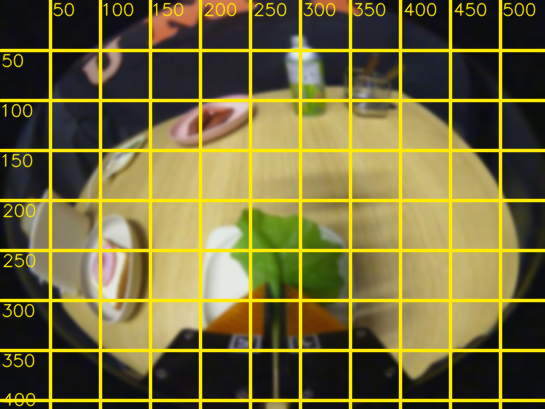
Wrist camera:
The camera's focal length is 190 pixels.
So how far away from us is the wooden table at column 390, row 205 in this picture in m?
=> 0.179 meters, roughly.
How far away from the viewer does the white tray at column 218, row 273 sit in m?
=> 0.173 meters from the camera.
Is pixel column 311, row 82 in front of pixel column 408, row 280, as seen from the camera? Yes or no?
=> No
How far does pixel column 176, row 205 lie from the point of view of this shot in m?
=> Maybe 0.247 meters.
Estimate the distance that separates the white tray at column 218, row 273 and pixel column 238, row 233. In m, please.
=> Just about 0.052 meters.
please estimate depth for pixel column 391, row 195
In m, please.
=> It's about 0.185 meters away.
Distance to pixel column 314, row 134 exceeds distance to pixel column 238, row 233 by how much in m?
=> Estimated 0.084 meters.
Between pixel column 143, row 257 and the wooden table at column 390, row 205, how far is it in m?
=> 0.326 meters
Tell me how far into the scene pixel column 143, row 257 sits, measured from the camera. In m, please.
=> Depth: 0.205 meters.
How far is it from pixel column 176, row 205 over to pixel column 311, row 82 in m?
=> About 0.305 meters apart.
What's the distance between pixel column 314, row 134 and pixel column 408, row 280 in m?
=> Somewhere around 0.261 meters.
